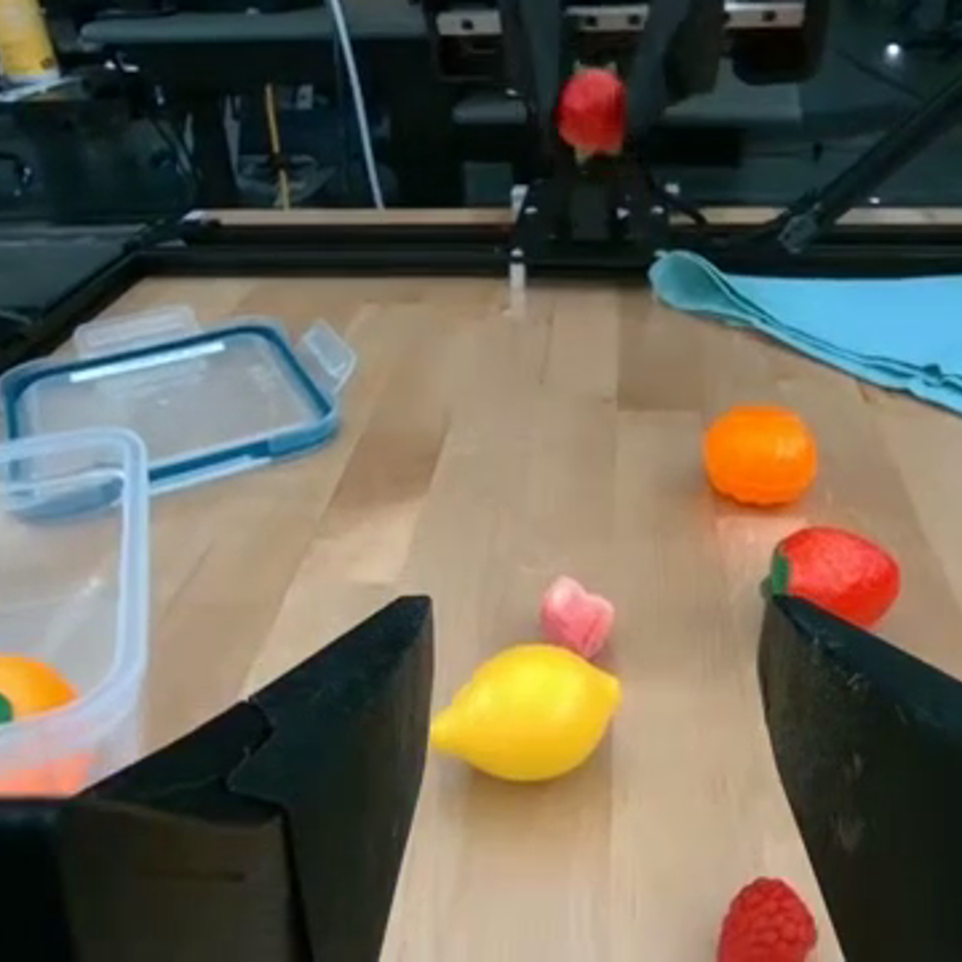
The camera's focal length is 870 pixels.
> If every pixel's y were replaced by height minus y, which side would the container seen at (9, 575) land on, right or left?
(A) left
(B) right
A
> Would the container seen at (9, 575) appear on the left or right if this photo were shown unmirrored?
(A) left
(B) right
A
